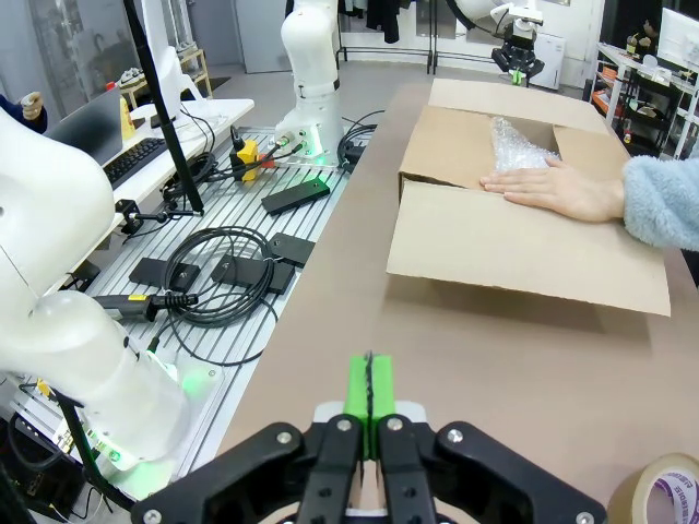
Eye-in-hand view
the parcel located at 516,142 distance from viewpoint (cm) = 54.1
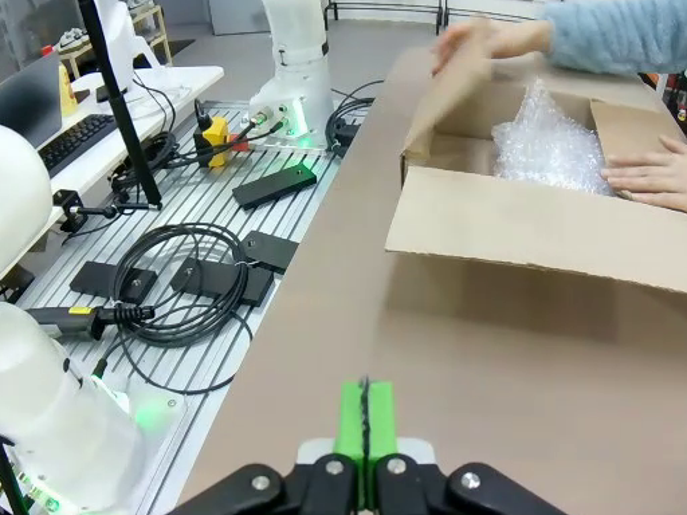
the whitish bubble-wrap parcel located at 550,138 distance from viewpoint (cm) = 55.2
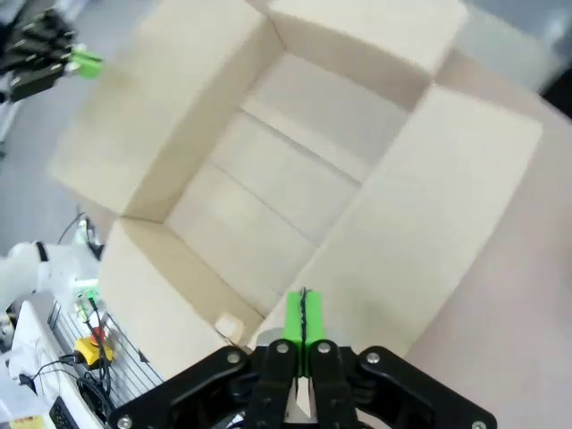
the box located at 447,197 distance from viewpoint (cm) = 25.5
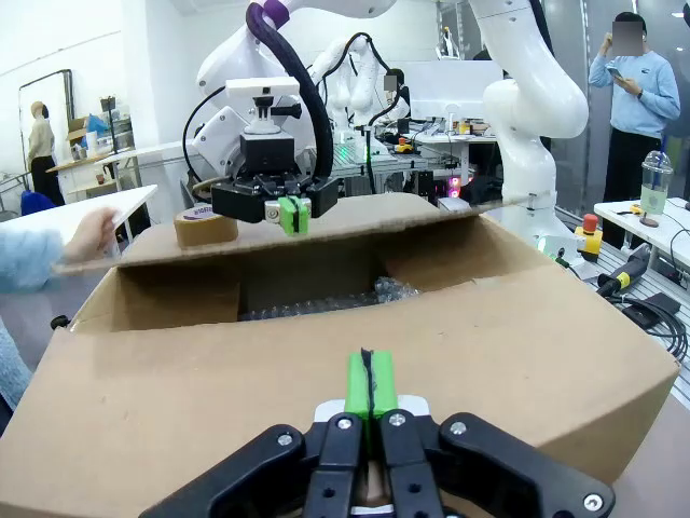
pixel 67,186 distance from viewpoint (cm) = 335.2
